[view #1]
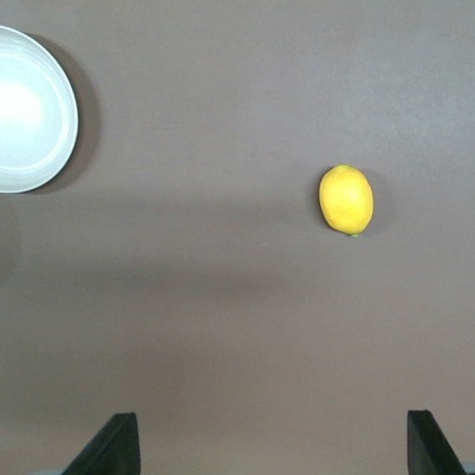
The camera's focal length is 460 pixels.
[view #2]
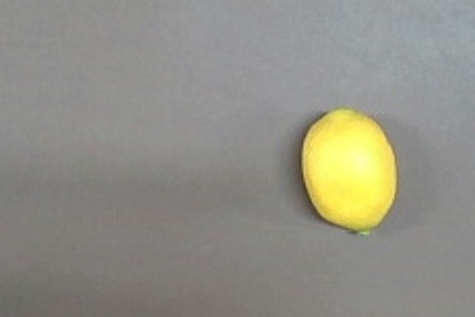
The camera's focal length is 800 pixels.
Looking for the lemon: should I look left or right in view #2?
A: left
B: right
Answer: B
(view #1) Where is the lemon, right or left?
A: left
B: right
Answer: B
